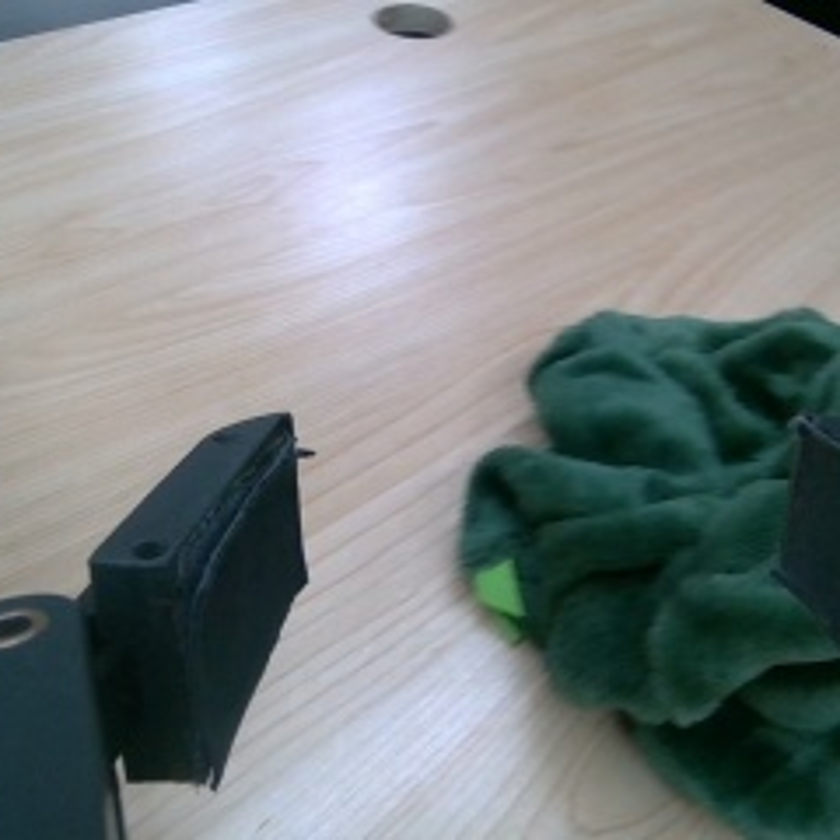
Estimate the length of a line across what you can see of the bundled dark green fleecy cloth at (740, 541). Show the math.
True size ~ 13.6 cm
Opposite edges: (654, 763), (826, 323)
Size in pixels = sqrt((826 - 654)**2 + (763 - 323)**2) = 472 px
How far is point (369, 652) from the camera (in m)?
0.21
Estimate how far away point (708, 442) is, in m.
0.21
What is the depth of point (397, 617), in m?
0.22
